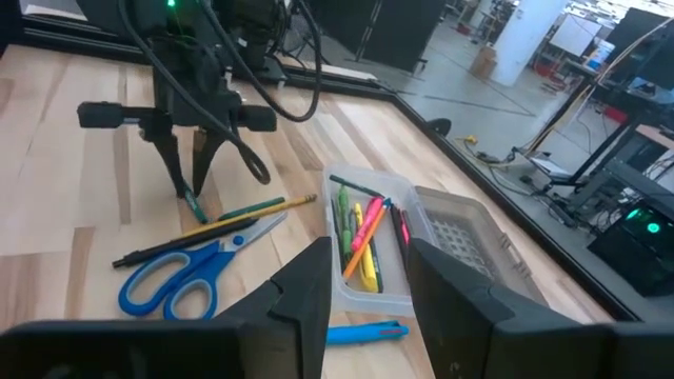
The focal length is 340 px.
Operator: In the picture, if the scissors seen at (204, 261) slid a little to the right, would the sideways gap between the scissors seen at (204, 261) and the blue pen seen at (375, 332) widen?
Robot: no
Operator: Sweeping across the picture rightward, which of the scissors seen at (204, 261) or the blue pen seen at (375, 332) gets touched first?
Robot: the scissors
